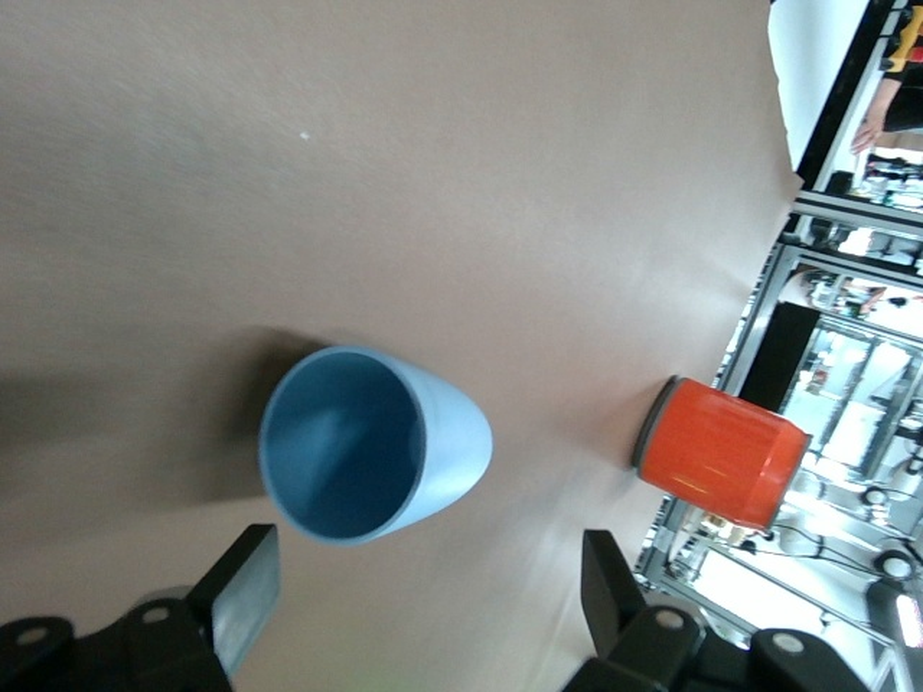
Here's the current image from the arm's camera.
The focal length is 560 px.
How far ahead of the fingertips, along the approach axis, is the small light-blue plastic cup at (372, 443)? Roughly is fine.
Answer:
About 12 centimetres.
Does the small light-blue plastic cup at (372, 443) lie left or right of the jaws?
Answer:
Left.
